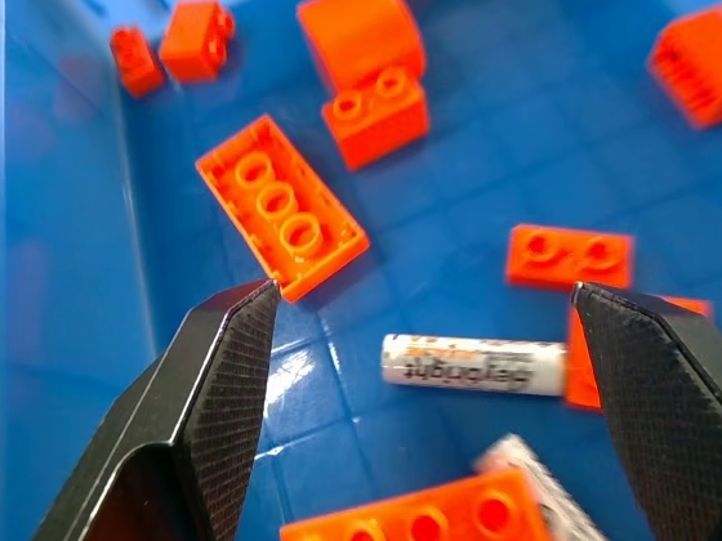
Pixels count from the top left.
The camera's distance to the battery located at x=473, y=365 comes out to fourteen centimetres.
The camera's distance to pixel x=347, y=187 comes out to nineteen centimetres.
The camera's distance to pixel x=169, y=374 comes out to seven centimetres.
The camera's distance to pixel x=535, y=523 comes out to eleven centimetres.
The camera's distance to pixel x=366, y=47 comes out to eighteen centimetres.
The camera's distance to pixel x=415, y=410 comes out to fifteen centimetres.
